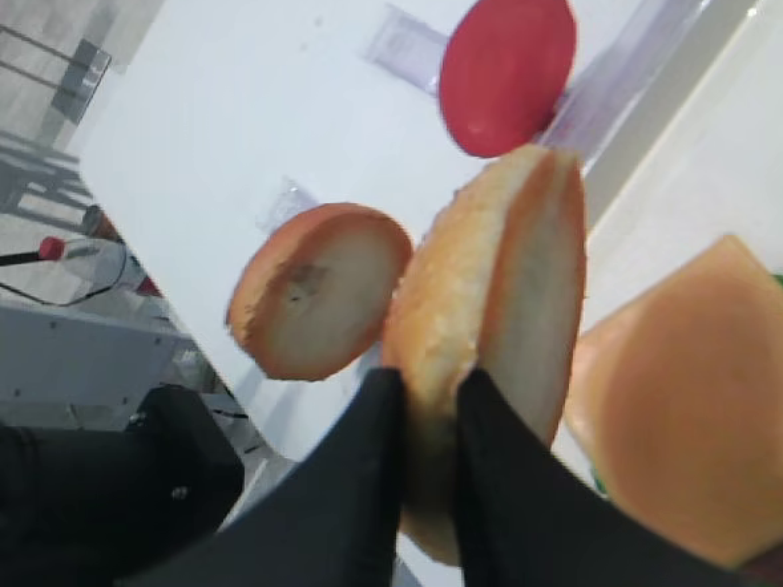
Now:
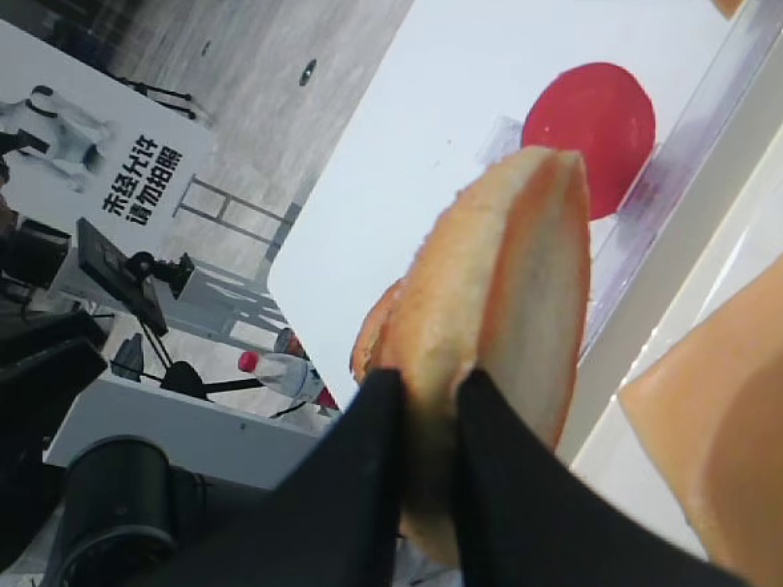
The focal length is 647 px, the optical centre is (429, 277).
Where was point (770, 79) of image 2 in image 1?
[703, 22]
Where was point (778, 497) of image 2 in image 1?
[710, 488]
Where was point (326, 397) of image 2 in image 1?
[149, 286]
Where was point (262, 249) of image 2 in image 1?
[47, 93]
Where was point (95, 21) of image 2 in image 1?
out of view
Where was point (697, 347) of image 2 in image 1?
[631, 326]
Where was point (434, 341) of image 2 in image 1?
moved
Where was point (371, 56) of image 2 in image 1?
out of view
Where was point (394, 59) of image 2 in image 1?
out of view
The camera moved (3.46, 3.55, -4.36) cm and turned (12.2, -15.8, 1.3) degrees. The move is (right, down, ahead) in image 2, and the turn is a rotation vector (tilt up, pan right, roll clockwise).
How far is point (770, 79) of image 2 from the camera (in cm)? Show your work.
In image 1: (703, 22)
Lens distortion: small
Corrected for the turn = (703, 22) rotated by (-12.2, 15.8, -1.3) degrees = (914, 134)
Shift in x = 914 - 770 = 144 px
Pixels from centre = 914 - 429 = 485 px
Depth = (focal length * move right - pixels from centre * move ahead) / shift = (647 * 3.46 - 485 * (-4.36)) / 144 = (2238.62 - (-2114.6)) / 144 = 4353.22 / 144 = 30.2 cm
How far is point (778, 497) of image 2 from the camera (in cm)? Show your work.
In image 1: (710, 488)
Lens distortion: small
Corrected for the turn = (710, 488) rotated by (-12.2, 15.8, -1.3) degrees = (1019, 707)
Shift in x = 1019 - 778 = 241 px
Pixels from centre = 1019 - 429 = 590 px
Depth = (focal length * move right - pixels from centre * move ahead) / shift = (647 * 3.46 - 590 * (-4.36)) / 241 = (2238.62 - (-2572.4)) / 241 = 4811.02 / 241 = 20.0 cm
